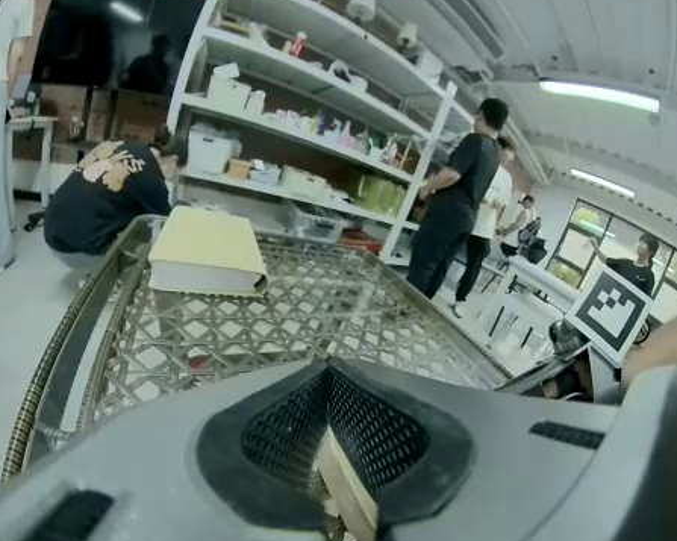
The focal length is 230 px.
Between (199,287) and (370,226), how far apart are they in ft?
7.963

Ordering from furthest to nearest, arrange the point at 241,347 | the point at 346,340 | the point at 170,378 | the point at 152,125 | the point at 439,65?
the point at 439,65, the point at 152,125, the point at 346,340, the point at 241,347, the point at 170,378

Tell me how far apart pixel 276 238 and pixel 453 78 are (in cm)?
309.8

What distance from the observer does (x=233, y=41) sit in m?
0.810

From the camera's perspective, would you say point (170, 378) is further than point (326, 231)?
No

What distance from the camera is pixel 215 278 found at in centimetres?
27.2

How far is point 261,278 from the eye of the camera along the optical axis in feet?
1.046

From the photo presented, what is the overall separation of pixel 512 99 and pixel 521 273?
3.081 meters

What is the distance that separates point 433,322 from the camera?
0.474 metres

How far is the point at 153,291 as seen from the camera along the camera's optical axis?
0.787 ft

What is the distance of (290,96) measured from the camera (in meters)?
1.569

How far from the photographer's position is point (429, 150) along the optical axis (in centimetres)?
179.4

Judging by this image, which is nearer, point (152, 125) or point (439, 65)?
point (152, 125)

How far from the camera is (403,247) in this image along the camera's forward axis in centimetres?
269.7

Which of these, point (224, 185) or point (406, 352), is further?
point (224, 185)

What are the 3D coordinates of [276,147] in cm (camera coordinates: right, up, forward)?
(-52.7, 105.6, 175.0)

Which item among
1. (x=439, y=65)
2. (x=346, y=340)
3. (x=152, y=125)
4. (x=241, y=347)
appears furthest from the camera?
(x=439, y=65)

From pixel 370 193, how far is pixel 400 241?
102.5 centimetres

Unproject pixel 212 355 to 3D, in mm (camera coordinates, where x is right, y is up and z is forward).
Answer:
(-132, -94, 219)

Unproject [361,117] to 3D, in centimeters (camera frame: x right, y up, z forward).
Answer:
(24.0, 144.1, 188.8)

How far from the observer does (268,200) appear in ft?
6.409

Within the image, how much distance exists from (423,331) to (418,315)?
53 millimetres

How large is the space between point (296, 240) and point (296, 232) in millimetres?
1145
